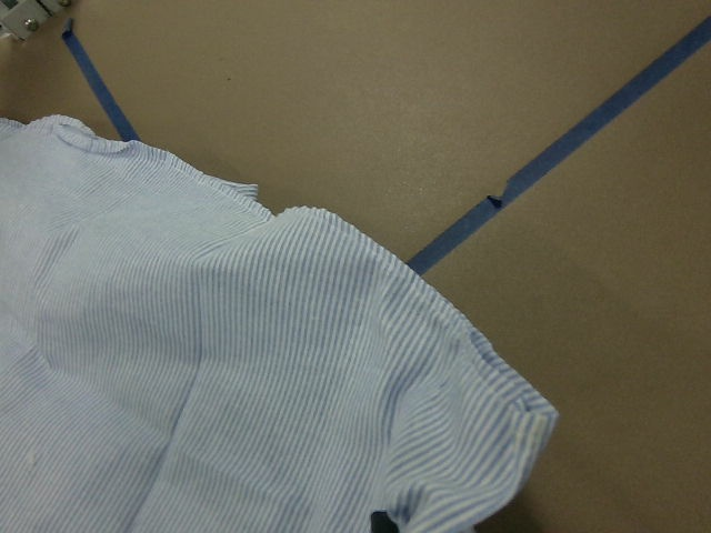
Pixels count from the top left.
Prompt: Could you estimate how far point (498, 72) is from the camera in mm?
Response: 269 mm.

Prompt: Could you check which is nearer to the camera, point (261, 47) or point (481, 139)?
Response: Point (481, 139).

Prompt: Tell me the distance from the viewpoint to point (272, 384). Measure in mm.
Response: 218 mm.

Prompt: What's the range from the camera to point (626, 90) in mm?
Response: 242 mm.

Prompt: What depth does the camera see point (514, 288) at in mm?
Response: 220 mm.

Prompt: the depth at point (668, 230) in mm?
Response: 211 mm.

